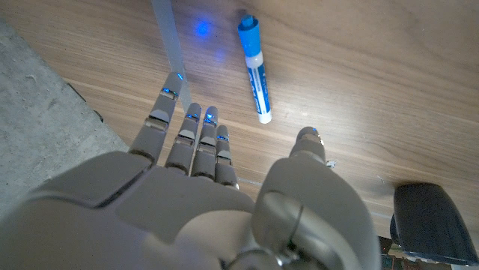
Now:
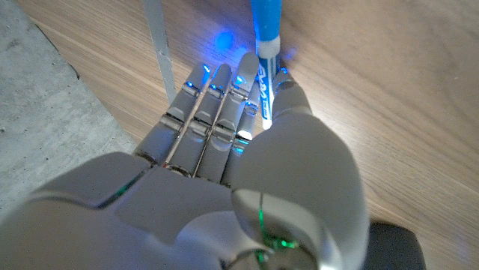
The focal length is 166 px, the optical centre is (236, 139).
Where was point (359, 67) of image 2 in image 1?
[346, 43]
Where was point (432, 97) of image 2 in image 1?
[409, 50]
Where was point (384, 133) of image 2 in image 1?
[381, 91]
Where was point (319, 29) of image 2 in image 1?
[308, 23]
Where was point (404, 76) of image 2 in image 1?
[382, 39]
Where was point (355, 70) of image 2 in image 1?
[343, 46]
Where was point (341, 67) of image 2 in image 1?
[332, 47]
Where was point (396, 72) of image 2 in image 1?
[375, 38]
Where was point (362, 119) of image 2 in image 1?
[359, 85]
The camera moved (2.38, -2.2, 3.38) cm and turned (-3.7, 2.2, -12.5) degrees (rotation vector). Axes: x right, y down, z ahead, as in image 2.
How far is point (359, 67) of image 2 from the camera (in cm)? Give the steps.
In image 1: (346, 43)
Lens distortion: small, but non-square pixels can throw off triangulation
Depth by eye ≈ 13.2 cm
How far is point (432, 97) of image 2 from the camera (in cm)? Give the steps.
In image 1: (409, 50)
Lens distortion: small, but non-square pixels can throw off triangulation
Depth by eye ≈ 12.7 cm
